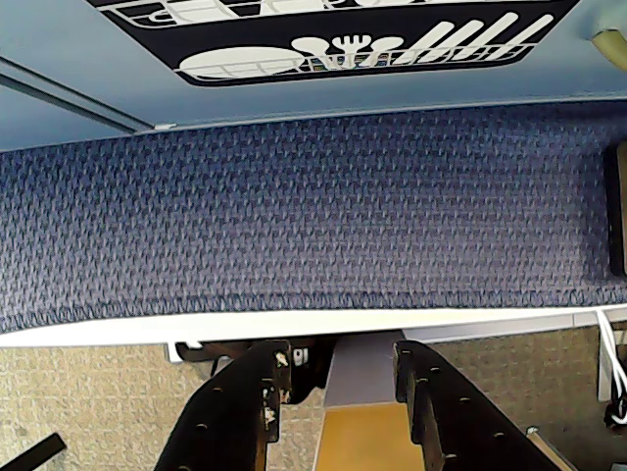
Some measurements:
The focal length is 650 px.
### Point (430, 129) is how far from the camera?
0.342 m.

